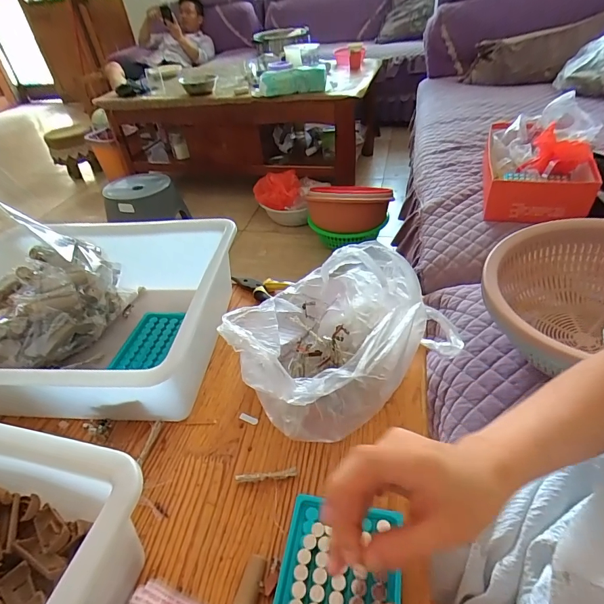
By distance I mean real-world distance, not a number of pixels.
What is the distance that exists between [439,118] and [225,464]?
1.364 metres

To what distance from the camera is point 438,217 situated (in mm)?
896

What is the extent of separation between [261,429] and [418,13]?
241.0 cm

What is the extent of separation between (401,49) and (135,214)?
1.696 m

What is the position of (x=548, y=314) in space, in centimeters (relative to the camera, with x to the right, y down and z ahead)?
(38.0, 1.9, 60.1)

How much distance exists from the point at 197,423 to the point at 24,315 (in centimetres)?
23.0

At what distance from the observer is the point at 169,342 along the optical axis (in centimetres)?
51.5

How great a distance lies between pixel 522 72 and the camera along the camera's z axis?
1.448m

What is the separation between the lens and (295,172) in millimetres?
1742

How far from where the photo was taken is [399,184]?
194.6cm

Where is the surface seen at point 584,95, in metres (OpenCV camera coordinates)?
(0.918, -0.669, 1.267)

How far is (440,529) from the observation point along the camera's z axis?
20.8 cm

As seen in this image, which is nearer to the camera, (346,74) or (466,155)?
(466,155)

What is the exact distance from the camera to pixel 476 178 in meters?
0.967

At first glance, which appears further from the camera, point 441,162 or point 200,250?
point 441,162

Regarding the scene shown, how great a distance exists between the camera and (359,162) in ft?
7.117

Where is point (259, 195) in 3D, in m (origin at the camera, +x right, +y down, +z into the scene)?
(-0.189, -0.470, 1.719)

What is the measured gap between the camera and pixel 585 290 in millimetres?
609

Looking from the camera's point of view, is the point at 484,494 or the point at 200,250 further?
the point at 200,250

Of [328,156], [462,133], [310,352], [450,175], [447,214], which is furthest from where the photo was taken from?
[328,156]

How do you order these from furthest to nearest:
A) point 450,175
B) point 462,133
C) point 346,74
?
point 346,74
point 462,133
point 450,175

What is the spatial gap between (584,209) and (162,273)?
0.782 m

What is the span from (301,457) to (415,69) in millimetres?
2209
